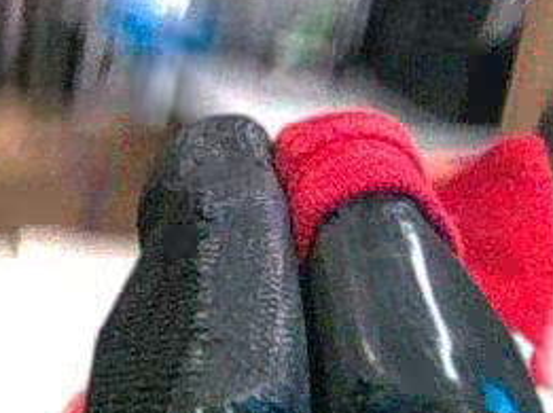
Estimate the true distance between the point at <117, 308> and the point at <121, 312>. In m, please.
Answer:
0.001
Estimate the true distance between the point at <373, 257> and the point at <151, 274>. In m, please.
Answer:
0.018
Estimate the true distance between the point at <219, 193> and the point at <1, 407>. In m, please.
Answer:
0.500
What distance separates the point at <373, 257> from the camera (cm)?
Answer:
7.1
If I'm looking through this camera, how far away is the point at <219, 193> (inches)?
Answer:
3.0
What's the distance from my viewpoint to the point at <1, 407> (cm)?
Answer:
53.2
